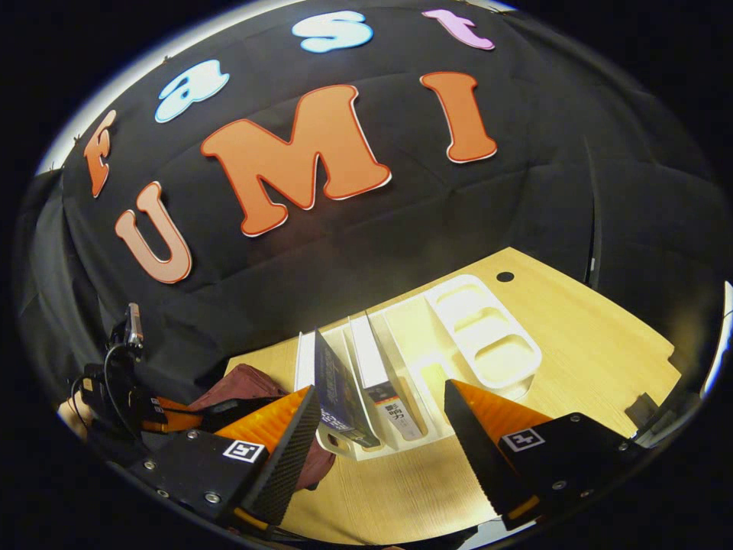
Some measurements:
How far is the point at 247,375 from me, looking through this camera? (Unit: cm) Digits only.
48.1
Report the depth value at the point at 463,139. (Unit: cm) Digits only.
49.2
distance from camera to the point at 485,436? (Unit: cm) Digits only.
7.2
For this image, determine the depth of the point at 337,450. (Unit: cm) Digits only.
30.3
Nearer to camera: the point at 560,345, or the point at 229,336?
point at 560,345
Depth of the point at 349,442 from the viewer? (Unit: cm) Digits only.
35.5
